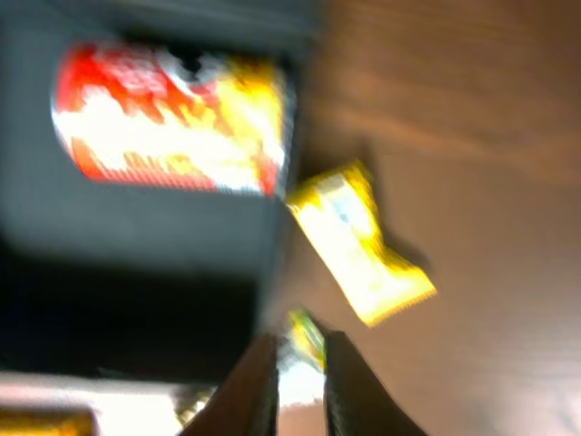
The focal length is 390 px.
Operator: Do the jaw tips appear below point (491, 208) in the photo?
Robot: Yes.
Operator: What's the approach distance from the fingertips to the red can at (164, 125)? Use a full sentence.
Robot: Counting only the direction the gripper points, the red can at (164, 125) is ahead of the jaw tips by 0.109m.
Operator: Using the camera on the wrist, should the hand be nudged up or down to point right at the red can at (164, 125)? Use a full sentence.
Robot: In this camera frame, the fingers aim at the red can at (164, 125) once they move up.
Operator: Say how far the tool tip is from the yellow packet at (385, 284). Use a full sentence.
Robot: The yellow packet at (385, 284) is located 0.179m from the end effector's fingertips.
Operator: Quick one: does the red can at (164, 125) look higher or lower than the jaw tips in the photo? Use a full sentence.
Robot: The red can at (164, 125) is higher in the photo.
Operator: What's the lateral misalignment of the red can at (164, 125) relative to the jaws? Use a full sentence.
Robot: For the fingers to line up with the red can at (164, 125), the hand should shift 0.062m to the left.
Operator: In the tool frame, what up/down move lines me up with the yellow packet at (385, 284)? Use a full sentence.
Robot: The up/down offset of the yellow packet at (385, 284) from the tool axis, in the end effector's frame, is 0.080m down.
